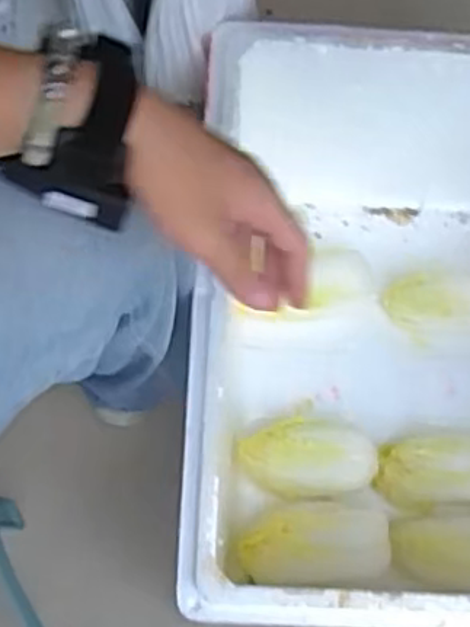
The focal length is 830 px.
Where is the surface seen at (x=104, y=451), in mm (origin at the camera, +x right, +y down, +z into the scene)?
(-166, 177, 1057)

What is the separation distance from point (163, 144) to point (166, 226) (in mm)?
43

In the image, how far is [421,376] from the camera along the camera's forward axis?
104.9 centimetres

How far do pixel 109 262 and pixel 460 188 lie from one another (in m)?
0.66

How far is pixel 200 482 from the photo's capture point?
0.74 m

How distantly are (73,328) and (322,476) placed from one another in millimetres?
460

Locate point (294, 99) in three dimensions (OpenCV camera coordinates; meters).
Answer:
(0.068, -0.233, 0.976)

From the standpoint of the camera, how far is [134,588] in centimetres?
99.4

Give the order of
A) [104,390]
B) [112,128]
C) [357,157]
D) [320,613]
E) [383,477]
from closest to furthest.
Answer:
[112,128], [320,613], [104,390], [383,477], [357,157]

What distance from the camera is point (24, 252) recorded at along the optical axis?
51.3cm

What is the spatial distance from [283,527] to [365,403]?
0.711ft

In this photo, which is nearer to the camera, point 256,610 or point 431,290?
point 256,610

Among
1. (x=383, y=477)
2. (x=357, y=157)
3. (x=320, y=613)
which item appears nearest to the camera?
(x=320, y=613)

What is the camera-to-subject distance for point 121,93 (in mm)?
437

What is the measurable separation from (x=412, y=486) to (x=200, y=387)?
31.5 cm

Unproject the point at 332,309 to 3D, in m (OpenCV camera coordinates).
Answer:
(0.125, -0.003, 1.068)

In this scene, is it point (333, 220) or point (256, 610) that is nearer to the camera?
point (256, 610)

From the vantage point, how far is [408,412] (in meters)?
1.04

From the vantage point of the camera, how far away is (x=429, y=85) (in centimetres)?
92.9

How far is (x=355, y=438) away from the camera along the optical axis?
0.95m

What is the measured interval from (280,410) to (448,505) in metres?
0.24

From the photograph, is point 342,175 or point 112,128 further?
point 342,175

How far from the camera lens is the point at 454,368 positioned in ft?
3.45
